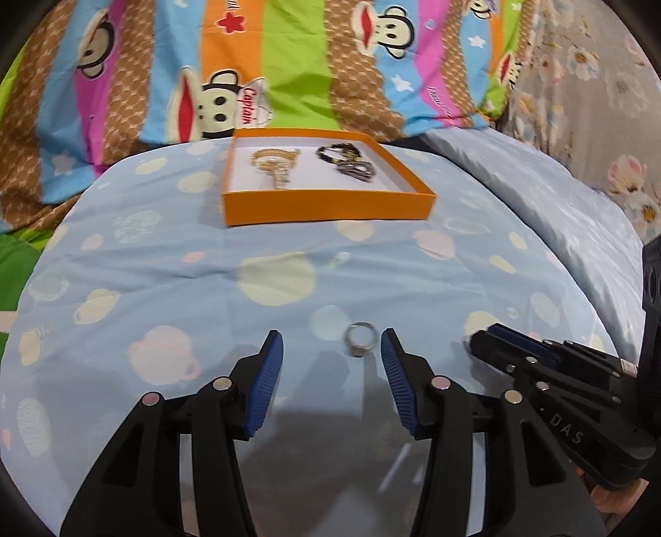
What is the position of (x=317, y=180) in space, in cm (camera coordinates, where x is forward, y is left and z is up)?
(28.9, 1.5, 10.4)

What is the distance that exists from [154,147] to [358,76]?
0.462 metres

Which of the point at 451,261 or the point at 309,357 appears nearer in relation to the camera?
the point at 309,357

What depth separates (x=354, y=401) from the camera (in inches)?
4.91

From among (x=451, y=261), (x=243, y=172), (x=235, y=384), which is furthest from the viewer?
(x=243, y=172)

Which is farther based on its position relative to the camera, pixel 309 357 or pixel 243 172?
pixel 243 172

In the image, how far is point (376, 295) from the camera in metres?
0.178

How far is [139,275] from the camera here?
156 millimetres

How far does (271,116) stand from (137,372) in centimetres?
50.1

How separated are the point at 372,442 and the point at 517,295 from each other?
0.640ft

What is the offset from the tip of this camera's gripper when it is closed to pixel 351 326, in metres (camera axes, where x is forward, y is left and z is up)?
(0.028, -0.014, -0.003)

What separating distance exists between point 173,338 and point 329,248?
13.2cm

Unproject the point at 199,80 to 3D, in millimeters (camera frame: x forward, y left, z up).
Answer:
(331, 245, 351)

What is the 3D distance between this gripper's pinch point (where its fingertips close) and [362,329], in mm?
35

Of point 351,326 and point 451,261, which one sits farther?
point 451,261

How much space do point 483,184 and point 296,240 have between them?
0.398 meters

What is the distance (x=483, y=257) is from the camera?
0.763 ft

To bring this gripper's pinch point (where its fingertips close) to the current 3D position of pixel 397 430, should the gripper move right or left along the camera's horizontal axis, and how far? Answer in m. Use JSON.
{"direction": "right", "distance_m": 0.037}

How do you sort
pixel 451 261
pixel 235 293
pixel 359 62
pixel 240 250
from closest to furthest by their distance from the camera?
pixel 235 293
pixel 240 250
pixel 451 261
pixel 359 62

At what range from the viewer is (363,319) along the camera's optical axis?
0.535ft

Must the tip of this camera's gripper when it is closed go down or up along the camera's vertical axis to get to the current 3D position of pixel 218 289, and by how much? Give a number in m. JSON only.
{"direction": "up", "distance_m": 0.020}

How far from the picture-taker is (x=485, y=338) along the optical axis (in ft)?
0.449

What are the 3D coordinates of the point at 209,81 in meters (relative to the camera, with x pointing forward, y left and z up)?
(0.346, 0.231, 0.357)

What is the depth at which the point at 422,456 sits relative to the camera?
10.3cm

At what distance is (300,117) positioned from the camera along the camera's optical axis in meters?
0.463

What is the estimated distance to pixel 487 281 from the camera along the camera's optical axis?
0.207 meters

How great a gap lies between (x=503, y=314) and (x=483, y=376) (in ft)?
0.229
